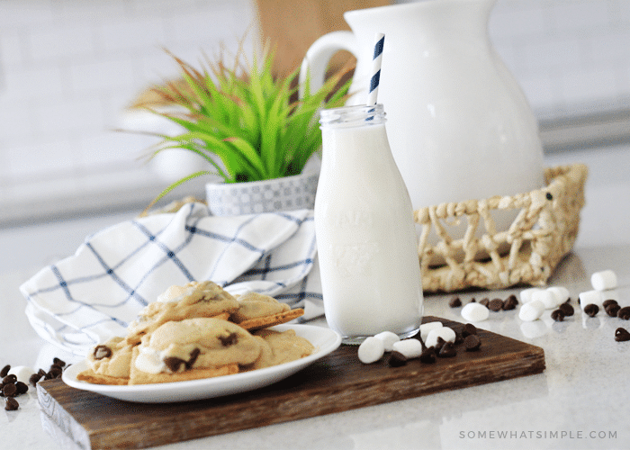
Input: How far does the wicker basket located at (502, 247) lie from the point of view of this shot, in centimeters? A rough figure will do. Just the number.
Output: 93
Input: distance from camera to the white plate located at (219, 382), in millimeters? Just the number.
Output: 624
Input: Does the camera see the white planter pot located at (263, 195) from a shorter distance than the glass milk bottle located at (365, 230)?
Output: no
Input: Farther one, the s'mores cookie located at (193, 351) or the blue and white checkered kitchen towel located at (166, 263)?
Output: blue and white checkered kitchen towel
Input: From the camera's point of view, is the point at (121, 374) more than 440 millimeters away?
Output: yes
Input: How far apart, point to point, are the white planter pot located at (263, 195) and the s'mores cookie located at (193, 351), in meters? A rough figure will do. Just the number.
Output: 0.36
